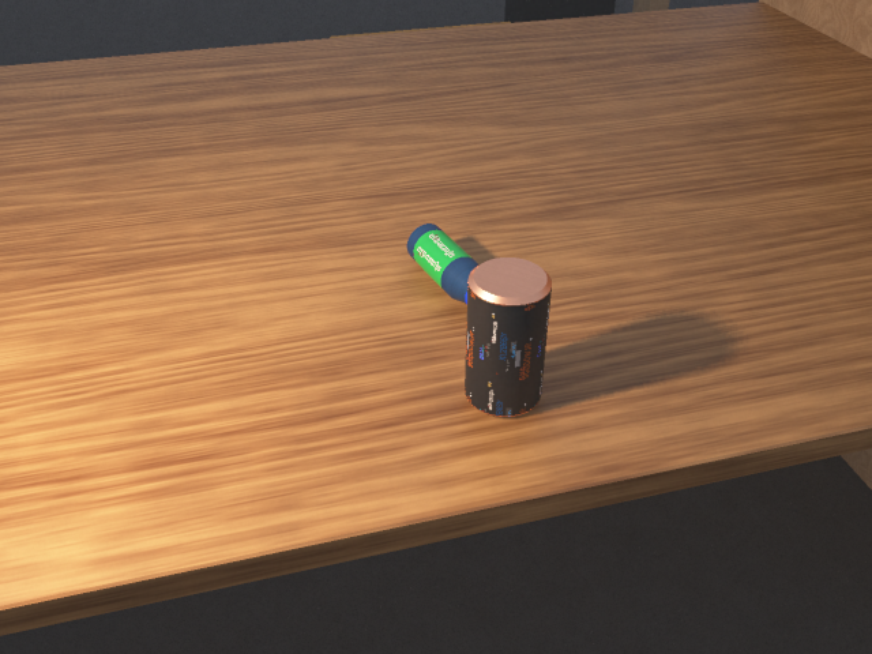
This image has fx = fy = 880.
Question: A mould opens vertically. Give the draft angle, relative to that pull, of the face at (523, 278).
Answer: About 90°.

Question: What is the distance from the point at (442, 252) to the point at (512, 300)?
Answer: About 22.0 cm.

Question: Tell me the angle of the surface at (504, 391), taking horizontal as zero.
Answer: About 90°.

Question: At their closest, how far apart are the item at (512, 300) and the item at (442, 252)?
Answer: About 7.4 cm.

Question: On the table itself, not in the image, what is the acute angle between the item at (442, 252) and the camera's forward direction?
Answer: About 29°.

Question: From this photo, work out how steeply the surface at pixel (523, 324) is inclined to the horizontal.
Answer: About 90°.

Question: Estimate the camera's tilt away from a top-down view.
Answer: About 53°.

